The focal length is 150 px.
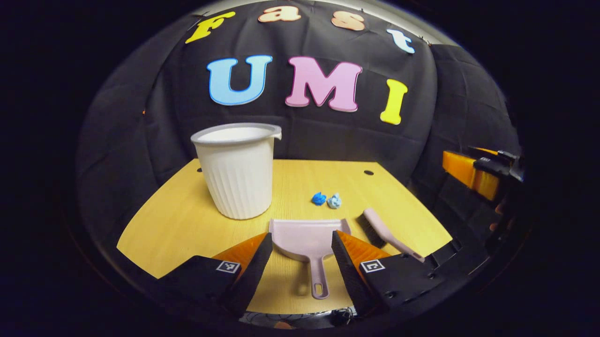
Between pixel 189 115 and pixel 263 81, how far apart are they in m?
0.372

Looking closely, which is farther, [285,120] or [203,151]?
[285,120]

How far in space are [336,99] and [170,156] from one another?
2.664ft

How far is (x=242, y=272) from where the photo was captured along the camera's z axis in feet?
0.217

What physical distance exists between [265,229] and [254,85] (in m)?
0.551

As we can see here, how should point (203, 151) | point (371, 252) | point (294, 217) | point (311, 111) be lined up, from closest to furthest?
point (371, 252) → point (203, 151) → point (294, 217) → point (311, 111)

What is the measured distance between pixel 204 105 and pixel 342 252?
0.697 metres

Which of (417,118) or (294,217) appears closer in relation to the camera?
(294,217)

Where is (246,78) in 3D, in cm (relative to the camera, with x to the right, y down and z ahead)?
(-20.0, -39.9, 44.1)

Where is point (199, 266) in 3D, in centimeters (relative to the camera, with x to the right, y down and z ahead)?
(-5.9, 6.4, 5.6)

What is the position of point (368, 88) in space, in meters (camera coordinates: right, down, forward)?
(0.284, -0.387, 0.481)

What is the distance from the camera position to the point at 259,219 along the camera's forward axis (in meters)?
0.372

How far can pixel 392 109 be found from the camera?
0.529 metres

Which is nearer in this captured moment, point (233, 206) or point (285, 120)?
point (233, 206)

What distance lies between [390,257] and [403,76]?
30.95 inches

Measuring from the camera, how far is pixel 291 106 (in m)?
0.518

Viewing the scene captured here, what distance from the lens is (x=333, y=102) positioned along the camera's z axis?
1.675 ft

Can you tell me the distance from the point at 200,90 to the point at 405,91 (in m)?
0.914

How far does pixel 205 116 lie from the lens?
1.671ft

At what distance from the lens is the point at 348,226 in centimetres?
33.1

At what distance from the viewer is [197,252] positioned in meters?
0.235

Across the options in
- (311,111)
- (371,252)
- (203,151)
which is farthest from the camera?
(311,111)

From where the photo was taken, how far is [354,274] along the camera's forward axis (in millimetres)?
64
